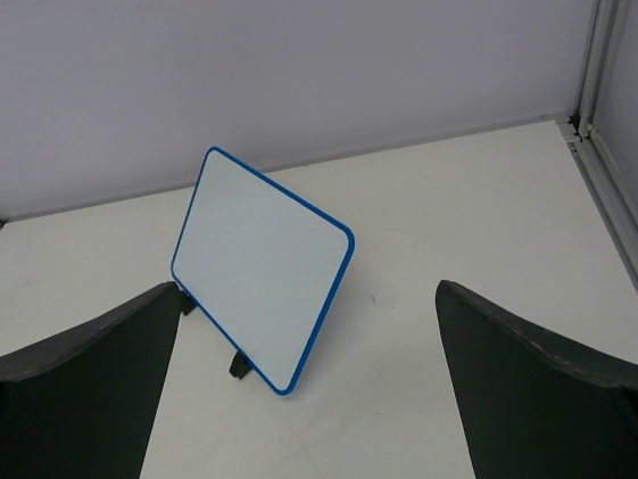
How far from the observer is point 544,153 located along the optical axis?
66.6cm

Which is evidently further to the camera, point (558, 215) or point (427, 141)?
point (427, 141)

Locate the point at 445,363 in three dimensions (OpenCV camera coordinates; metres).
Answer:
(0.142, 0.140, 0.501)

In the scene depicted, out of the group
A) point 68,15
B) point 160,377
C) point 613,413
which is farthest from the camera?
point 68,15

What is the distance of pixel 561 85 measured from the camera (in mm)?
679

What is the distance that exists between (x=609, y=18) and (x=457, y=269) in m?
0.39

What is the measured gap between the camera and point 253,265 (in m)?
0.56

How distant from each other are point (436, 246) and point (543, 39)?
1.089ft

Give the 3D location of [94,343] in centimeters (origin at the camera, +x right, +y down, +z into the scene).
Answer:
(-4.8, 2.2, 9.3)

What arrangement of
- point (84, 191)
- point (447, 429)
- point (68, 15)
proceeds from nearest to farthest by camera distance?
point (447, 429), point (68, 15), point (84, 191)

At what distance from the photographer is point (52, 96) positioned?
2.397 ft

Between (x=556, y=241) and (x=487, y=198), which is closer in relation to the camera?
(x=556, y=241)

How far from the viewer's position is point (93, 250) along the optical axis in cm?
80.2

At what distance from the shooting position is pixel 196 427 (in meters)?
0.53

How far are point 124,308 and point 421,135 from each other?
709 mm

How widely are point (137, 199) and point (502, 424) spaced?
2.864ft

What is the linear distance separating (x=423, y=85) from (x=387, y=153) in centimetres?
12.4

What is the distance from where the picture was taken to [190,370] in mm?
584

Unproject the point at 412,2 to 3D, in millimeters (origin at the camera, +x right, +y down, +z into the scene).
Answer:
(126, -319, 597)

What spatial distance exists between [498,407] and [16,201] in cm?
109.3

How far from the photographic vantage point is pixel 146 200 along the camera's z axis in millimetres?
859

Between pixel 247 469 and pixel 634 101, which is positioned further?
pixel 634 101

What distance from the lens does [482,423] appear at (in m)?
0.11
